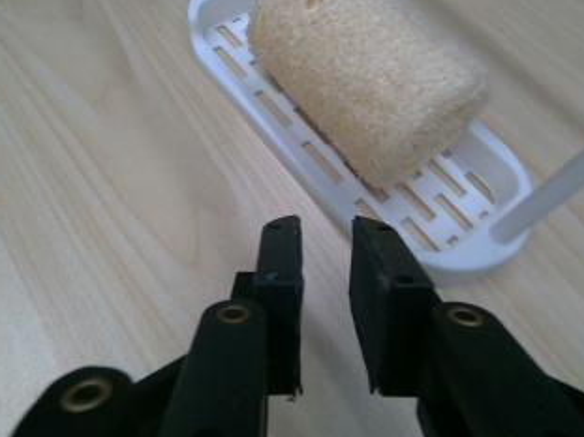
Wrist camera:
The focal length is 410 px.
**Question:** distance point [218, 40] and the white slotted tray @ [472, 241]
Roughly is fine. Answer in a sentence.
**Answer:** I'd say 5 inches.

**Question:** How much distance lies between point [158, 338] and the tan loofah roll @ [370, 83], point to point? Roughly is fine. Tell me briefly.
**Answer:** About 4 inches, straight-line.

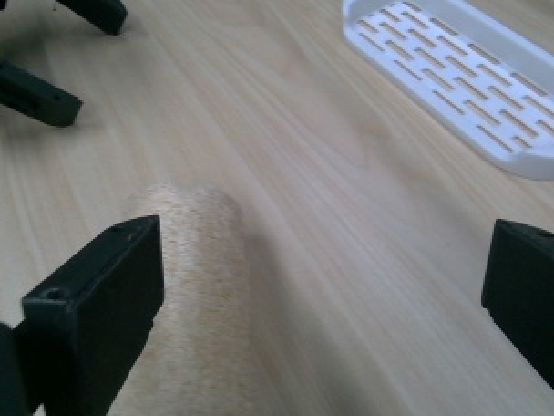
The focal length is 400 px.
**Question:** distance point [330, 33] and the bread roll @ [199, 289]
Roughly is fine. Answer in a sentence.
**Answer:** I'd say 8 inches.

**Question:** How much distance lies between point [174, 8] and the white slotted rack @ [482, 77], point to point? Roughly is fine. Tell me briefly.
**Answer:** About 8 inches, straight-line.

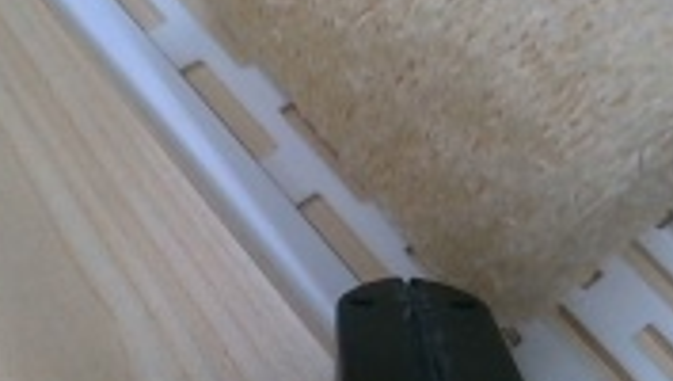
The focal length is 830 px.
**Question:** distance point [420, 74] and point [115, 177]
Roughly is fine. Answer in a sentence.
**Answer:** I'd say 2 inches.

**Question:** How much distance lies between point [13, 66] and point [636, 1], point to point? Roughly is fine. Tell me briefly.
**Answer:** About 4 inches, straight-line.

